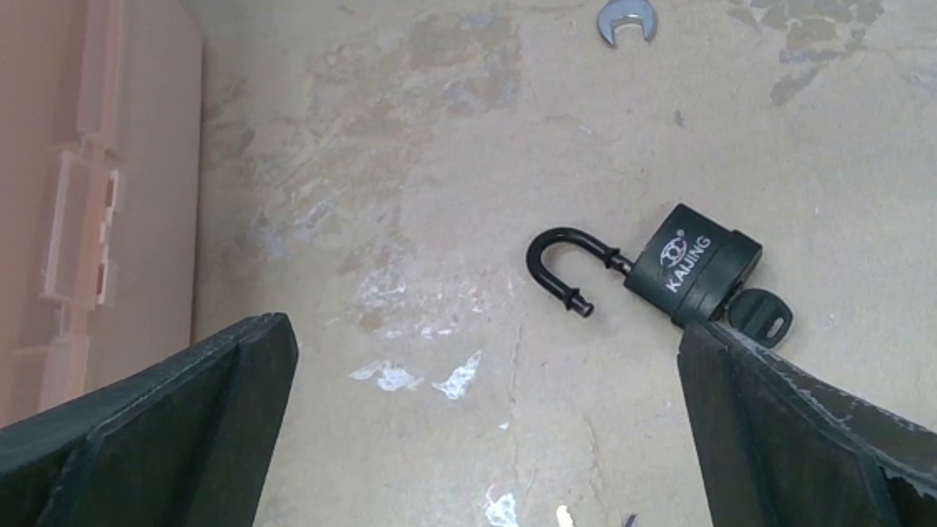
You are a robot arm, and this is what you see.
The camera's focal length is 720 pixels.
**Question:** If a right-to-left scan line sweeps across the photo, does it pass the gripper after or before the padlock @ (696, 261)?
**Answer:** after

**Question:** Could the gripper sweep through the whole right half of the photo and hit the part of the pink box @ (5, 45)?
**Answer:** no

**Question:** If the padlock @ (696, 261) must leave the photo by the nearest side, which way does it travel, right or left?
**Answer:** right

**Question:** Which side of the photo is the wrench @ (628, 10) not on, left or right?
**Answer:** left

